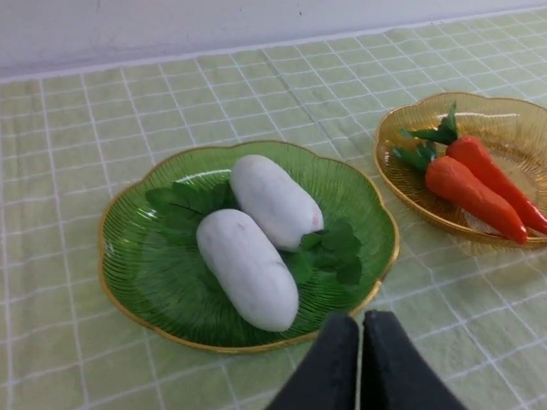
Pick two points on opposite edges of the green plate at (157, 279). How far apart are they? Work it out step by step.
Actual size ~ 24.4 cm
Opposite edges: (99, 263), (397, 230)
Size in the image = sqrt((397 - 99)**2 + (263 - 230)**2) = 300 px
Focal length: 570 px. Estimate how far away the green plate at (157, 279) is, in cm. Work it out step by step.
Distance = focal length * actual size / size in the image = 570 * 24.4 / 300 = 46.4 cm
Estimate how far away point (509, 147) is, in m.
0.667
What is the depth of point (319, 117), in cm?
69.5
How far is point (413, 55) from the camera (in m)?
0.837
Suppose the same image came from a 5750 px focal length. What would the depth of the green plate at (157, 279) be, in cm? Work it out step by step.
Distance = focal length * actual size / size in the image = 5750 * 24.4 / 300 = 467.7 cm
